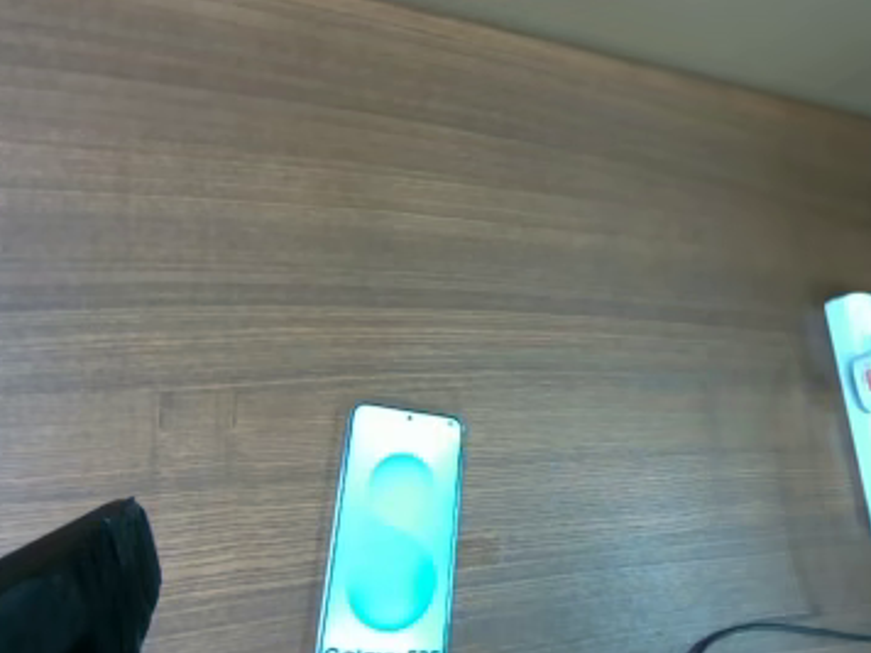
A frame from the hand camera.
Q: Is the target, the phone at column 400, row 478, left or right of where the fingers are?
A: left
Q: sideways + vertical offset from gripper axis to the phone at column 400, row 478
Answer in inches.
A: left by 3.4; down by 9.3
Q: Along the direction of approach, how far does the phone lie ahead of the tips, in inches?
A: 11.1
